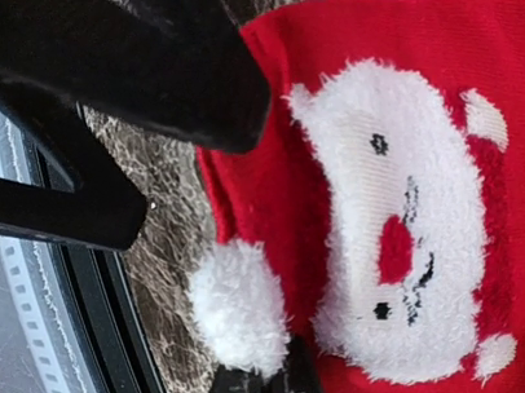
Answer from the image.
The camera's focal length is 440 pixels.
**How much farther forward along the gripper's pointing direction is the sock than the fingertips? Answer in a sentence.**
The remaining forward travel before the fingers are even with the sock is 1.4 centimeters.

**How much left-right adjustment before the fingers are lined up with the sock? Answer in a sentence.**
The left-right offset of the sock with respect to the end effector is 3.5 centimeters right.

